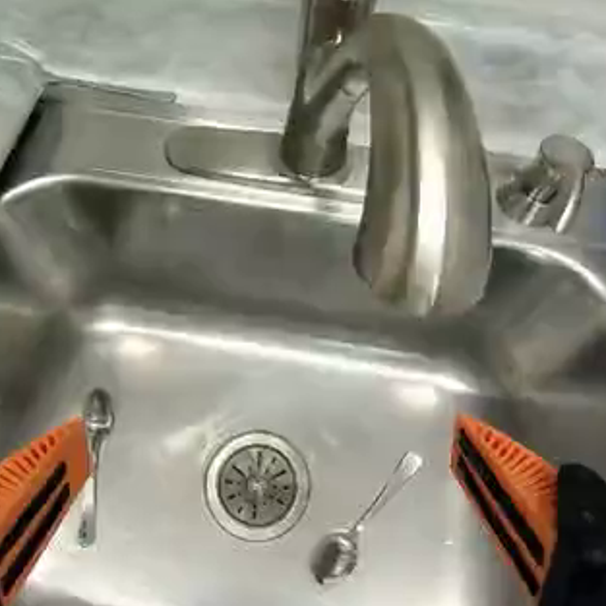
Which way should the camera pan to push the faucet further from the centre of the view, left or right? Answer in JSON.
Answer:
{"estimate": "left"}
Would turning the camera right reduce the error in centring the faucet? Answer in JSON.
Answer:
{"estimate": "yes"}
If the faucet and the drain were towed in a line straight toward the camera, would the faucet be in front? Answer in JSON.
Answer:
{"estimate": "yes"}
With one ping from a sonar on the camera, would it pick up the echo off the drain before the one off the faucet? Answer in JSON.
Answer:
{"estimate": "no"}
